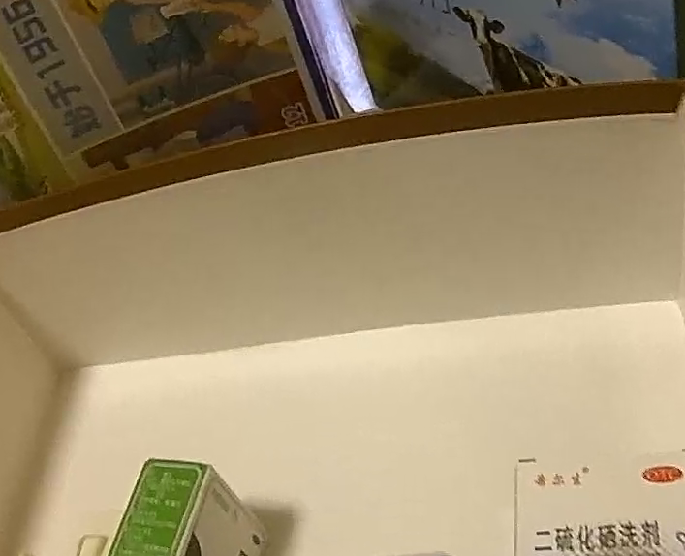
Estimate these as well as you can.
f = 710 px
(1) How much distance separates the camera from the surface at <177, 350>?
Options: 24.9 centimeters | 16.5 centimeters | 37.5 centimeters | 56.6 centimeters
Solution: 37.5 centimeters
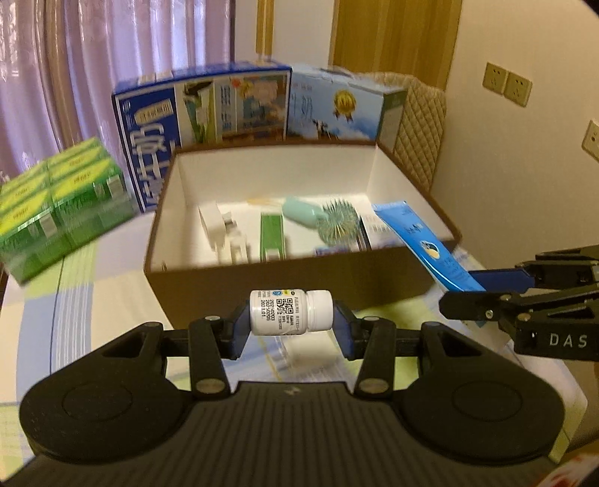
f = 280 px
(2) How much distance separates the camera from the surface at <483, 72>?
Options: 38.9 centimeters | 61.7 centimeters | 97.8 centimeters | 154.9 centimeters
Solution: 61.7 centimeters
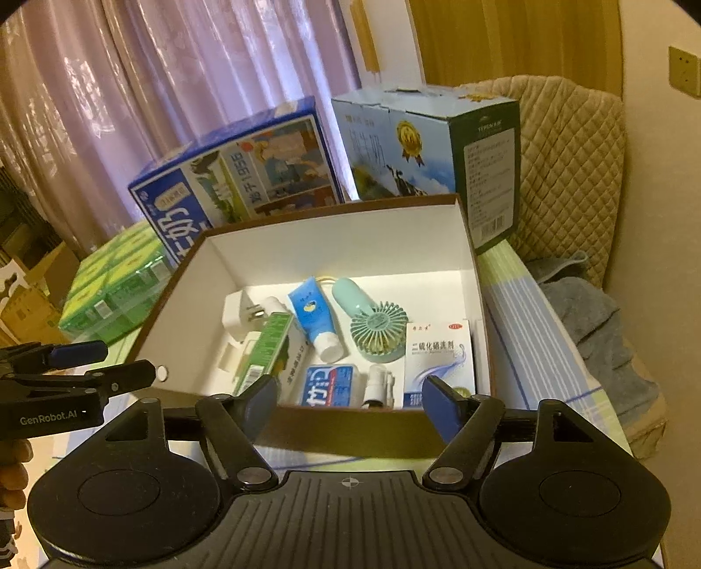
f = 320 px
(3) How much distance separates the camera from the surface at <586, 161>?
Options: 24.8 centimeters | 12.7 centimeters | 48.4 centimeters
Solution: 48.4 centimeters
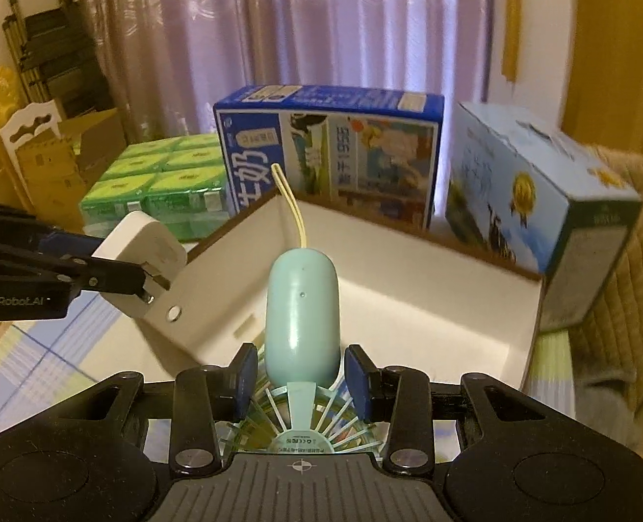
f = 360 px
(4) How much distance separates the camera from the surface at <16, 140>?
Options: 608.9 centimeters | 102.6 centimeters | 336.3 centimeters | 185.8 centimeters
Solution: 102.6 centimeters
